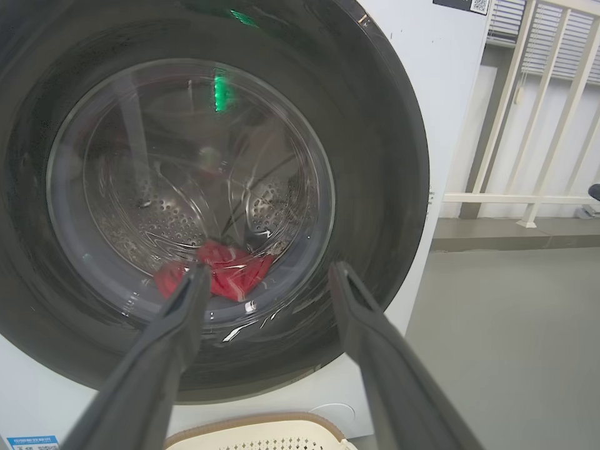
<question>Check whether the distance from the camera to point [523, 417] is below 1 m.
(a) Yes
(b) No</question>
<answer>(a)</answer>
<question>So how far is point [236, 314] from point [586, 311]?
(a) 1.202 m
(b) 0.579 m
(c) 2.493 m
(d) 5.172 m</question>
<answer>(a)</answer>
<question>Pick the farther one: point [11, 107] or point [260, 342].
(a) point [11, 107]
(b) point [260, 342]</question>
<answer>(b)</answer>
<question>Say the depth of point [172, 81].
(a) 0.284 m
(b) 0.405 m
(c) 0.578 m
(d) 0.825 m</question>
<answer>(a)</answer>
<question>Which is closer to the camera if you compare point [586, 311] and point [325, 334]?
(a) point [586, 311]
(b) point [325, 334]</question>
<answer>(b)</answer>
